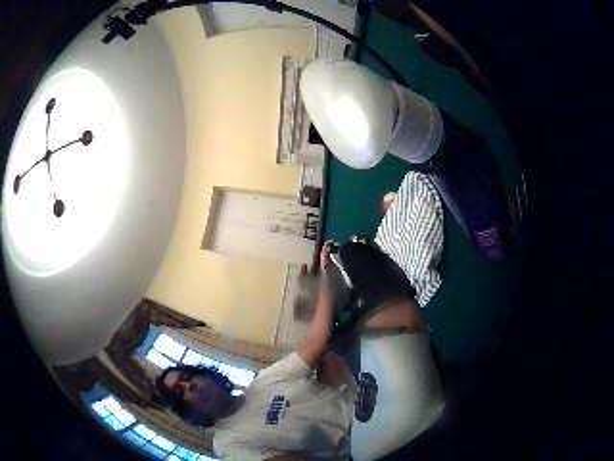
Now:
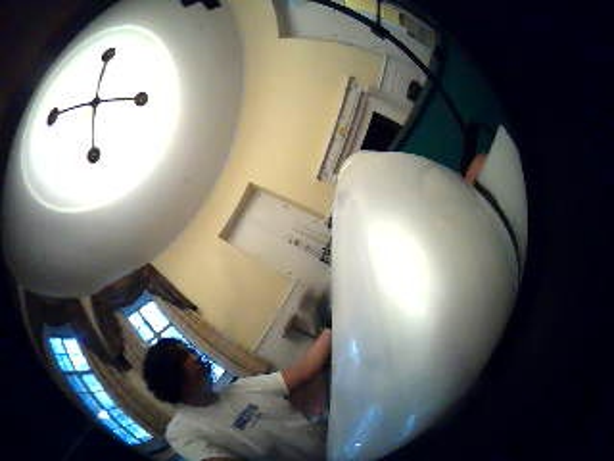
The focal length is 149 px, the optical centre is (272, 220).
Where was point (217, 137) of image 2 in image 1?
[170, 151]
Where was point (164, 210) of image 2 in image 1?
[140, 240]
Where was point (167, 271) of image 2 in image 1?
[164, 299]
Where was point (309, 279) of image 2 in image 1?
[300, 258]
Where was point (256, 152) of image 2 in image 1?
[211, 155]
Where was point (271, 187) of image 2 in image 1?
[236, 184]
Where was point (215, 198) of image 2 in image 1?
[186, 212]
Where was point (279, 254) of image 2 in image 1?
[264, 245]
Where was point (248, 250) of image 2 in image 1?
[233, 251]
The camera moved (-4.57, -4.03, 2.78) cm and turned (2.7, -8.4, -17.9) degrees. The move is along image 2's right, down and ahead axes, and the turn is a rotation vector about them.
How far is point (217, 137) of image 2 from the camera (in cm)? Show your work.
In image 1: (170, 151)
Lens distortion: too large to triangulate
Estimated depth: about 301.0 cm
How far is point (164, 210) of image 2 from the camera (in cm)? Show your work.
In image 1: (140, 240)
Lens distortion: too large to triangulate
Estimated depth: about 280.8 cm
